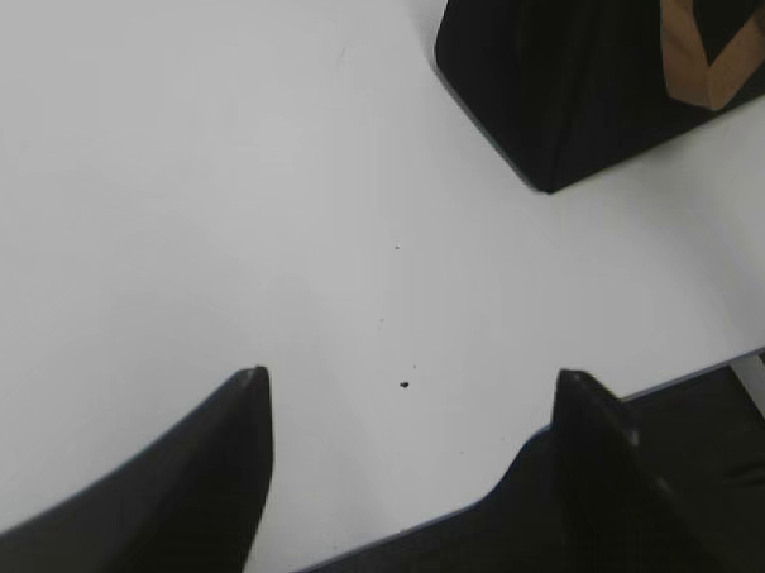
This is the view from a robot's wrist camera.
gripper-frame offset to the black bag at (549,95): 8.9cm to the right; 2.7cm up; 30.6cm forward
